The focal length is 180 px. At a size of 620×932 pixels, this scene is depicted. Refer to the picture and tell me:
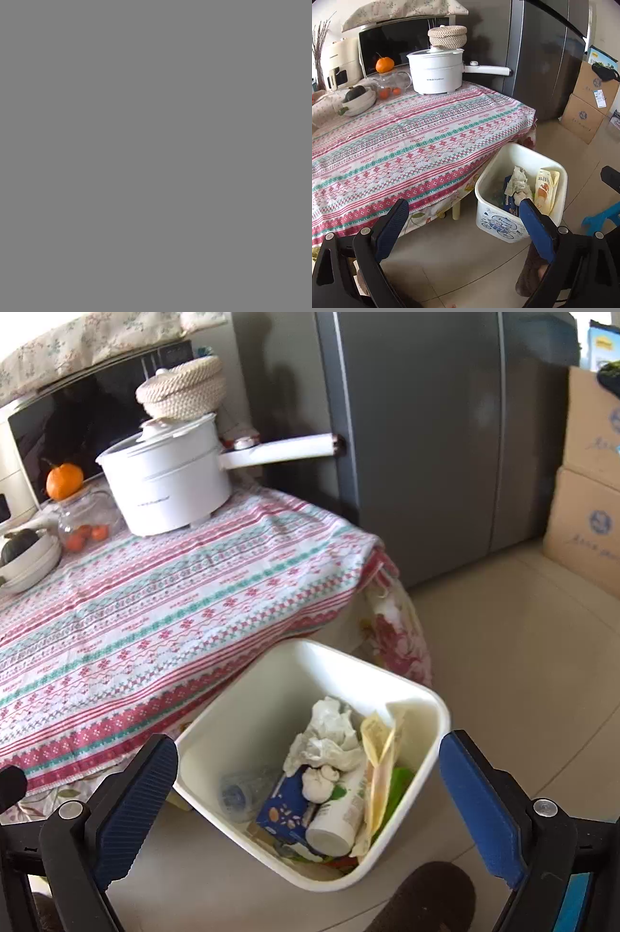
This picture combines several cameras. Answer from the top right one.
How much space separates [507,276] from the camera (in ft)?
1.213

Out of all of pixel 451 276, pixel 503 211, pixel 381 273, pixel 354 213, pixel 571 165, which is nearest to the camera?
pixel 381 273

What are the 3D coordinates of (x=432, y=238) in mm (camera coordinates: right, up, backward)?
(-123, -307, -467)

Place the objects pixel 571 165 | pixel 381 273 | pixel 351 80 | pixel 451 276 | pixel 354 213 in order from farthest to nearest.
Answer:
pixel 571 165 → pixel 351 80 → pixel 451 276 → pixel 354 213 → pixel 381 273

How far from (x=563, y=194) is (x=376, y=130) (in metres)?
0.575

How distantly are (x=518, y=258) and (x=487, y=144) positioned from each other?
1.440 feet

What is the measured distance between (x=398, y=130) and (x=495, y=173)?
318mm

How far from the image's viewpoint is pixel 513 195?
40.8 centimetres

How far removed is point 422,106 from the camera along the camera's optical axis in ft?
1.618

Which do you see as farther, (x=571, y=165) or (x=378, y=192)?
(x=571, y=165)

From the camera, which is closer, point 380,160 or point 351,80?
point 380,160

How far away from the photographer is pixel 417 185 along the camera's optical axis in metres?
0.273

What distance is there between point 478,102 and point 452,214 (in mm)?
433

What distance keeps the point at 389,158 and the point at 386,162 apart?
12 millimetres

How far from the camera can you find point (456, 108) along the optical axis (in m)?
0.477

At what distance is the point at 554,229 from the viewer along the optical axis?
6.0 centimetres

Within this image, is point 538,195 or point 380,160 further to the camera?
point 538,195

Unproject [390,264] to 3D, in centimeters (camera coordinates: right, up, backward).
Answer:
(-27.6, -40.2, -37.0)

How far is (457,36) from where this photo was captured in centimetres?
46.1

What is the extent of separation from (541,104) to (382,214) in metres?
0.971

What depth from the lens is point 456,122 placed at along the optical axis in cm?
41.8

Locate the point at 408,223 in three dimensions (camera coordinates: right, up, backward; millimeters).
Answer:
(-117, -142, -261)

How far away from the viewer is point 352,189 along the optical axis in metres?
0.244
